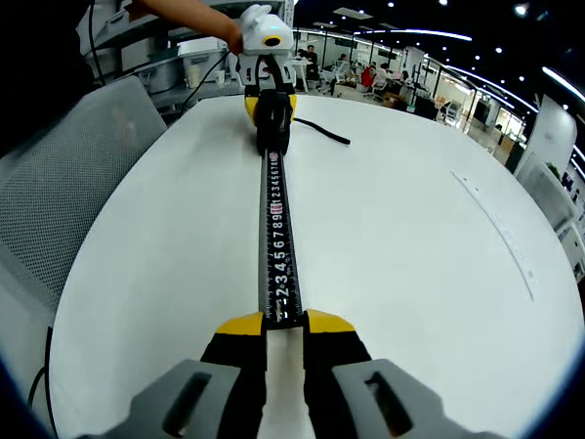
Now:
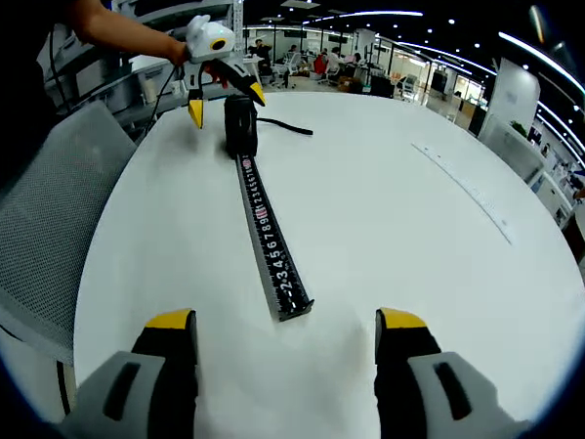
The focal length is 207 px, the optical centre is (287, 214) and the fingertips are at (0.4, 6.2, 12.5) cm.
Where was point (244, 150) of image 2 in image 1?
[274, 146]
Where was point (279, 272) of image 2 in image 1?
[279, 275]
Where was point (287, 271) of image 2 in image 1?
[288, 276]
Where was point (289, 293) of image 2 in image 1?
[284, 301]
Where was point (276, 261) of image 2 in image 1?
[279, 263]
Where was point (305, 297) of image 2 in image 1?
[299, 309]
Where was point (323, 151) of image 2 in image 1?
[356, 162]
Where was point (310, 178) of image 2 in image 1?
[339, 189]
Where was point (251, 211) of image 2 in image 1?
[266, 204]
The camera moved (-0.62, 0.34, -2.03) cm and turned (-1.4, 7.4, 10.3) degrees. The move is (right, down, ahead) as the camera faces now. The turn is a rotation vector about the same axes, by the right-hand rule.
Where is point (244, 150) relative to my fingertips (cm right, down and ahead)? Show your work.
Same point in image 1: (274, 146)
Lens distortion: too large to triangulate
Depth by eye: about 27.6 cm
Right of the camera: about -6.0 cm
Down from the camera: about -9.0 cm
Offset = (right, down, depth) - fingertips = (-6.0, -9.0, 27.6) - (0.4, 6.2, 12.5) = (-6.4, -15.2, 15.1) cm
Between the fingers? no
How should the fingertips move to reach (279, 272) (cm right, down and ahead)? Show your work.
Same point in image 1: (279, 275)
Lens distortion: too large to triangulate
Depth by eye: about 15.2 cm
Right of the camera = (x - centre x) * depth / focal length = (279 - 287) * 15.2 / 207 = -0.6 cm
Down from the camera = (y - centre y) * depth / focal length = (272 - 214) * 15.2 / 207 = 4.3 cm
Offset = (right, down, depth) - fingertips = (-0.6, 4.3, 15.2) - (0.4, 6.2, 12.5) = (-1.0, -1.9, 2.7) cm
Between the fingers? no
